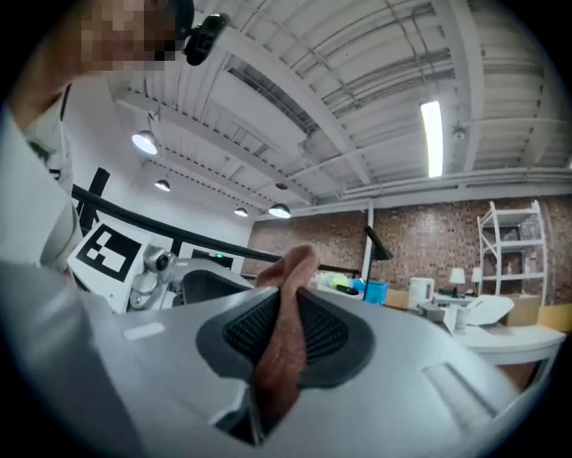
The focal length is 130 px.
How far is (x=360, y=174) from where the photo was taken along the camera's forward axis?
7.758 feet

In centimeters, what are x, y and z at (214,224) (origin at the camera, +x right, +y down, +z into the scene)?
(-298.2, 0.4, 518.9)

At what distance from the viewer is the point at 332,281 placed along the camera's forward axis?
0.786m

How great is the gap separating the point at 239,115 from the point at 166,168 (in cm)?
450.4

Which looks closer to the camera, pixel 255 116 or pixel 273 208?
pixel 255 116

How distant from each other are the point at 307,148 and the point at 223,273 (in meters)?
2.782

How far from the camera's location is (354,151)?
1.871 m

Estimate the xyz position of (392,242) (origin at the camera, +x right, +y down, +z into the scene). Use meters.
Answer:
(2.116, 0.375, 2.249)

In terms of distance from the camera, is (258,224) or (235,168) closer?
(235,168)

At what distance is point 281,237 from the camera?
5010mm

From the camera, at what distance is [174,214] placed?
167.63 inches

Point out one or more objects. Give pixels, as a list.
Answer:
- cloth (284,344)

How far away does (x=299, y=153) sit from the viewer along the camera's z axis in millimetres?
2288

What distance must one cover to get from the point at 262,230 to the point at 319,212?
9.610 ft

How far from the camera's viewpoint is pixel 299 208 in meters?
4.522

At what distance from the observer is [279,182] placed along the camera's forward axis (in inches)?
124.27

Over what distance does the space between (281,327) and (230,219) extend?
601.1 centimetres

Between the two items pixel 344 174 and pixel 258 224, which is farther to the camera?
pixel 258 224
